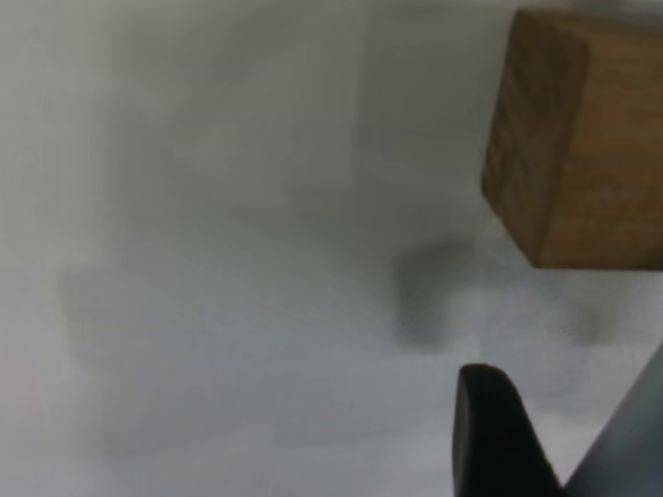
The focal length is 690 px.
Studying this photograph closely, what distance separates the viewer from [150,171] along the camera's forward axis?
0.293 metres

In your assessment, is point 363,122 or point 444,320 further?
point 444,320

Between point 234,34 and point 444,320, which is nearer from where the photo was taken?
point 234,34

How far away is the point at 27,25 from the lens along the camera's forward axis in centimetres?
26.2

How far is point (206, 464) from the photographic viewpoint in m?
0.376

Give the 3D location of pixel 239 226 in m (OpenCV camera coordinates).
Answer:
(-0.041, -0.010, 0.309)

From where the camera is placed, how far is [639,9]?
0.284m

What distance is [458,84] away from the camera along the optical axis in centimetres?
28.8

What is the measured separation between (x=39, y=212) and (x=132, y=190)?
0.041m

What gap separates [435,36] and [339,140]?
56 millimetres

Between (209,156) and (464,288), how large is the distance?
137 millimetres

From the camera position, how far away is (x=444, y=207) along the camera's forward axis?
31.3 cm

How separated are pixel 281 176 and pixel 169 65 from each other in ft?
0.208

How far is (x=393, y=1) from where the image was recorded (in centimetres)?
26.9

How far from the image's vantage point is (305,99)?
0.929 feet

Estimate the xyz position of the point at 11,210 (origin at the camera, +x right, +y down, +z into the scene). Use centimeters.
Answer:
(-13.5, -1.6, 29.6)

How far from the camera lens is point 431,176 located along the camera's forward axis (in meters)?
0.304

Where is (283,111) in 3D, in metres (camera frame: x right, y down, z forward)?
(-0.019, -0.056, 0.285)

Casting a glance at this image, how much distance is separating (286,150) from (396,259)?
7.6 centimetres

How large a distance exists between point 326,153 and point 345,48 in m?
0.044

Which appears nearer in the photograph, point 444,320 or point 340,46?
point 340,46
